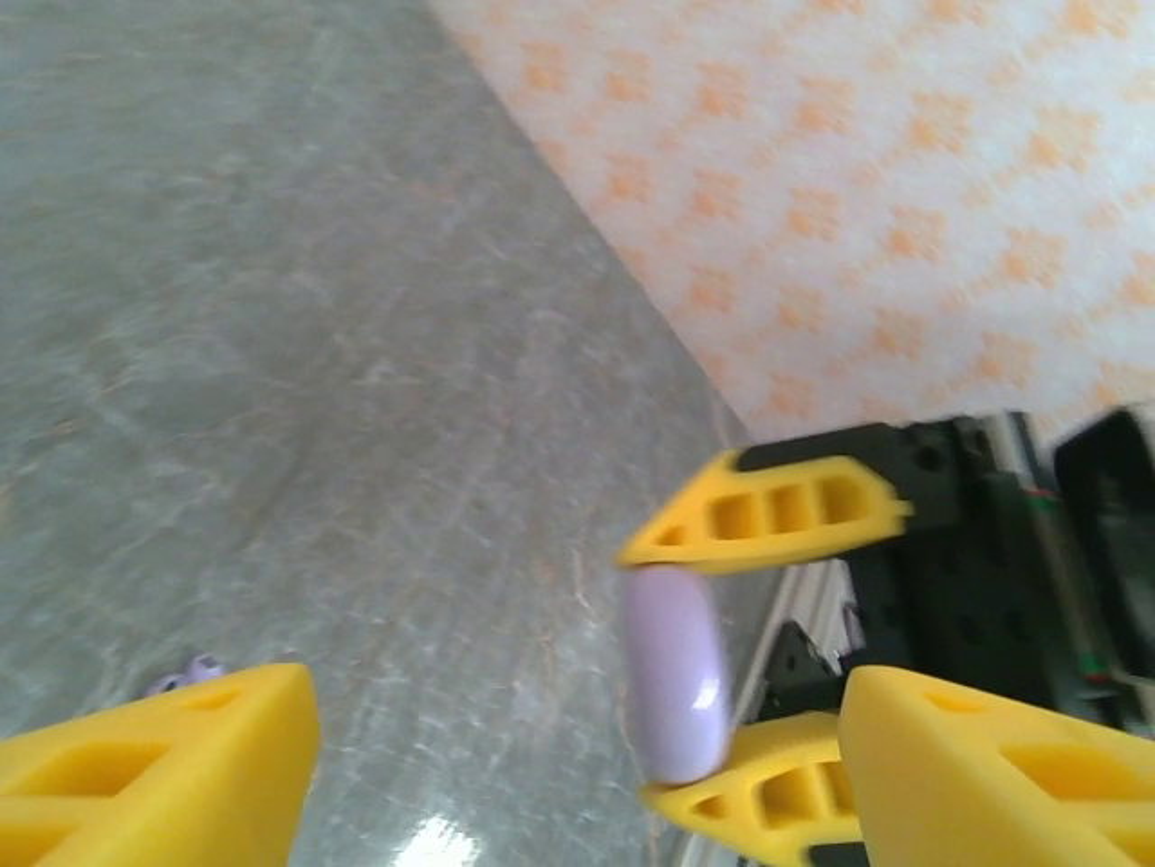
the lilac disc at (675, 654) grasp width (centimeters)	2
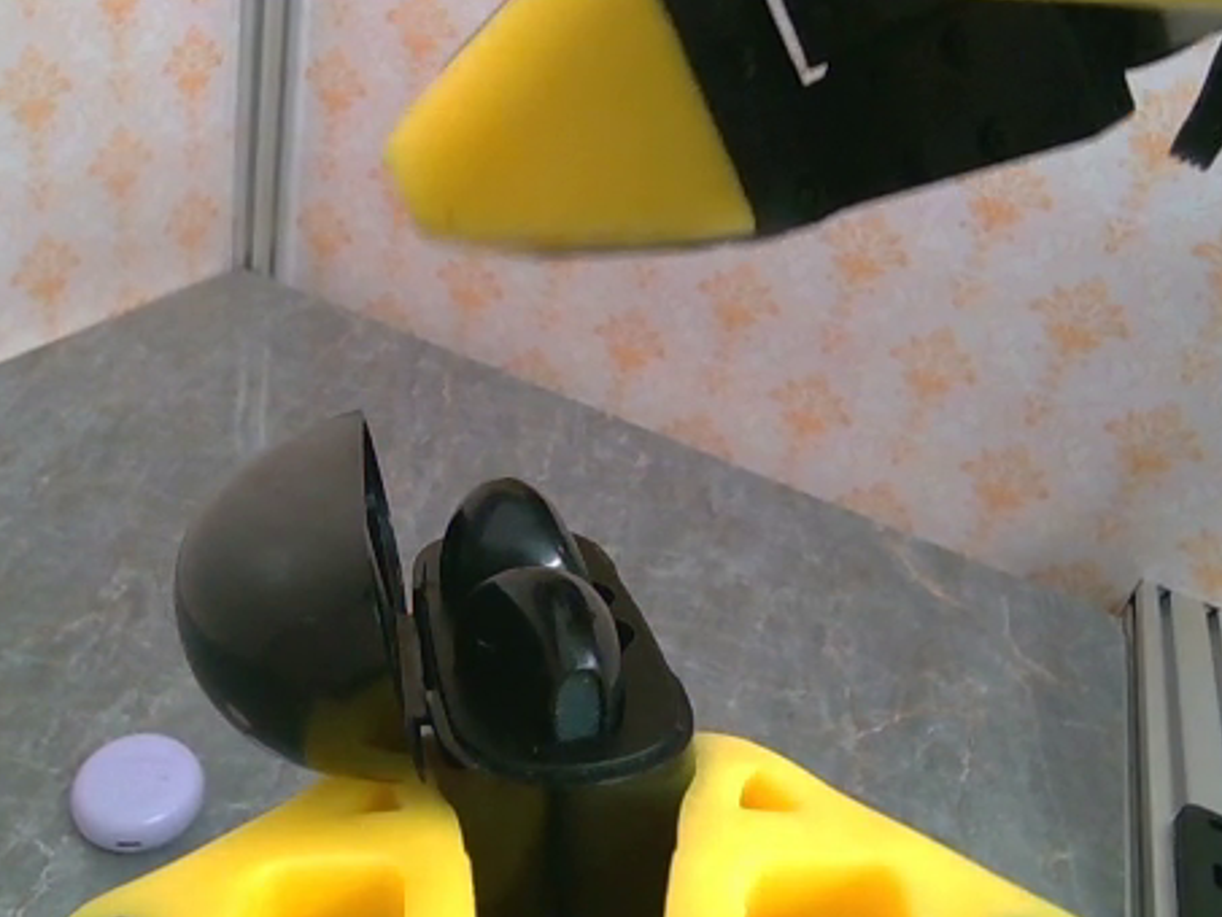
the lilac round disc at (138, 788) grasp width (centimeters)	5
